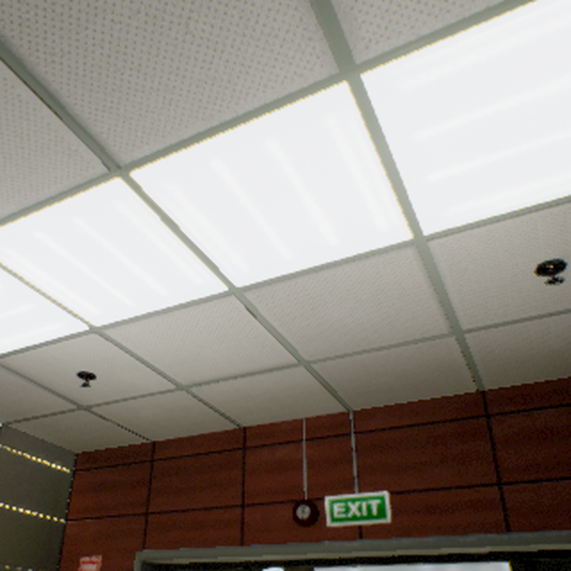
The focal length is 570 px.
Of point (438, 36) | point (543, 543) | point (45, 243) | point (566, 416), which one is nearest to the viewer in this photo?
point (438, 36)

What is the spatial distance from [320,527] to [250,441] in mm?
991

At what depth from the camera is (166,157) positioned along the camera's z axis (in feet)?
7.74

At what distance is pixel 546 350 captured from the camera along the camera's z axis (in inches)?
150

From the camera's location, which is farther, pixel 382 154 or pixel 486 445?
pixel 486 445

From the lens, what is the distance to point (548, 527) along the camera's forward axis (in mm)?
3713

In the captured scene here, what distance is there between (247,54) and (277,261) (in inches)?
45.4

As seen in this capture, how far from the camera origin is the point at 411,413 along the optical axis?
14.7 ft

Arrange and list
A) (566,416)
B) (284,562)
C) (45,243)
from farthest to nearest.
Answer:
(284,562) → (566,416) → (45,243)

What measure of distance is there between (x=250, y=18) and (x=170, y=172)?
73 cm

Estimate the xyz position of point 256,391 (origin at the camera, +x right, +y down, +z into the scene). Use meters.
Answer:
(-0.24, 0.83, 4.32)

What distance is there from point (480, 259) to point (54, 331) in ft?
8.26

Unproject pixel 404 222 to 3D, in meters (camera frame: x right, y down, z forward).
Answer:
(0.53, -0.27, 2.72)

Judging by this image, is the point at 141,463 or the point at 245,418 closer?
the point at 245,418

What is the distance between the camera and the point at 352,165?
2.42m

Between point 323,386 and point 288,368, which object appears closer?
point 288,368

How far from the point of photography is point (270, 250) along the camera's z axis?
287cm

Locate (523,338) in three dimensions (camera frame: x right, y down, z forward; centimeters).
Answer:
(144, 35, 365)

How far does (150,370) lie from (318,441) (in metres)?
1.57

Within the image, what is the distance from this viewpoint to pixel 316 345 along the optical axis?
3.70 meters

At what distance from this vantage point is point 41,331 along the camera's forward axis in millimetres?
3496

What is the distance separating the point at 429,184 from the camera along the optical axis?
8.29 feet

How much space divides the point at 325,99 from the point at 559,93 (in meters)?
0.80
